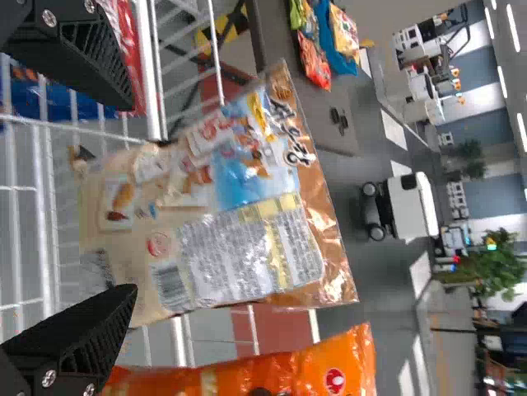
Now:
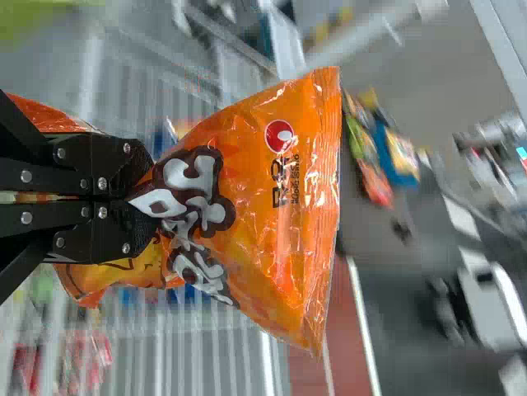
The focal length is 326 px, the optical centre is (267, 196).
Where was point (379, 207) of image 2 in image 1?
[317, 89]
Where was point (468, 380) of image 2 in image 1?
[384, 269]
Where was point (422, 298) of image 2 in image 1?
[355, 203]
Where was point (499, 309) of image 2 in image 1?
[416, 209]
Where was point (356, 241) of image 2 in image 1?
hidden
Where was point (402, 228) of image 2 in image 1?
[340, 118]
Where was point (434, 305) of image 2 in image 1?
[363, 208]
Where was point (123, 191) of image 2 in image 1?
moved
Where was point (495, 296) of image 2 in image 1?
[415, 197]
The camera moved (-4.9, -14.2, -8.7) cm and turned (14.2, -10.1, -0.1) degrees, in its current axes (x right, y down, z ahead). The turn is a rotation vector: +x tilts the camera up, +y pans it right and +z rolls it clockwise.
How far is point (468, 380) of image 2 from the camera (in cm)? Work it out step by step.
Same point in image 1: (384, 269)
Lens distortion: small
Without the rotation = (384, 269) rotated by (-14.2, 10.1, 0.1) degrees = (470, 373)
Parallax in y = 373 − 380 = -7 px, too small to triangulate
Depth by eye ≈ 332.5 cm
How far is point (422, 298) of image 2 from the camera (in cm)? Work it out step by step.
Same point in image 1: (355, 203)
Lens distortion: small
Without the rotation = (355, 203) rotated by (-14.2, 10.1, 0.1) degrees = (426, 290)
Parallax in y = 290 − 298 = -8 px, too small to triangulate
Depth by eye ≈ 326.4 cm
